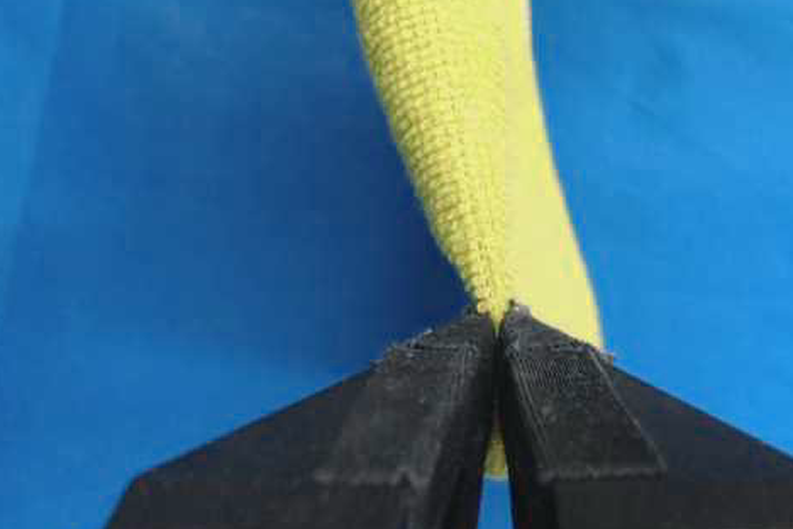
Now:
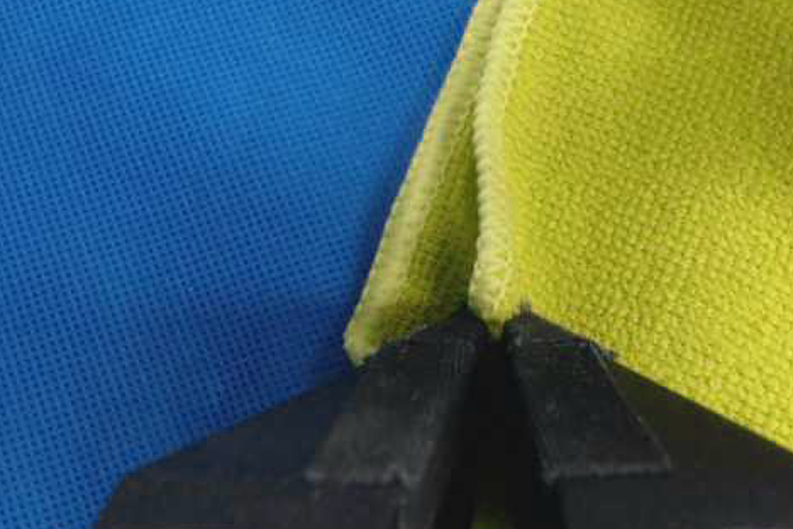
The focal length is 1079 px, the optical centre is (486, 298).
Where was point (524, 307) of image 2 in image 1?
moved
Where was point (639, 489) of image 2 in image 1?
on the gripper
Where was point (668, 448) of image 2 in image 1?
on the gripper
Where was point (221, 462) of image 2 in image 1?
on the gripper
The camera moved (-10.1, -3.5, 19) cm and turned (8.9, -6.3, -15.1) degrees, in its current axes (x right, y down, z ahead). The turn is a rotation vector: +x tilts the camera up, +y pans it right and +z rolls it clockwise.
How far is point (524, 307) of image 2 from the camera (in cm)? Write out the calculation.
Match in image 1: it moved, so can't triangulate
Estimated depth ≈ 15.7 cm
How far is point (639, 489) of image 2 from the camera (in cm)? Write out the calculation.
Match in image 1: it moves with the camera, so can't triangulate
Estimated depth ≈ 9.3 cm
